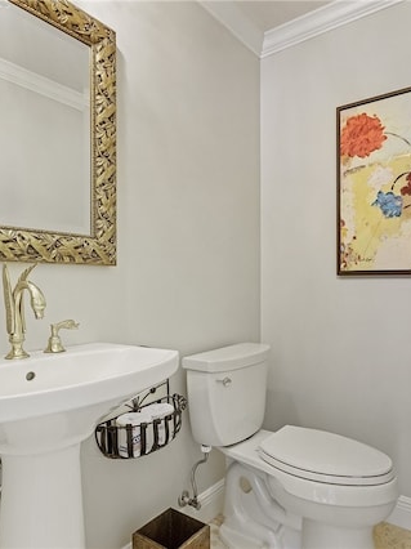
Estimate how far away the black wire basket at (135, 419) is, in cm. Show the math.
Edges: (100, 453), (185, 399)
Physical size ≈ 30.8 cm
Size in pixels = √((185 − 100)² + (453 − 399)²) = 101 px
Focal length ≈ 400 px
Distance = focal length × physical size ÷ size in pixels = 400 × 30.8 ÷ 101 = 122.0 cm
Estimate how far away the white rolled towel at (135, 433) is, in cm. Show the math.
Edges: (133, 412), (133, 458)
Physical size ≈ 14.0 cm
Size in pixels = 458 − 412 = 46 px
Distance = focal length × physical size ÷ size in pixels = 400 × 14.0 ÷ 46 = 121.7 cm
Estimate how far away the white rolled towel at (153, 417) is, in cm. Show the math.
Edges: (159, 403), (159, 445)
Physical size ≈ 13.9 cm
Size in pixels = 445 − 403 = 42 px
Distance = focal length × physical size ÷ size in pixels = 400 × 13.9 ÷ 42 = 132.4 cm
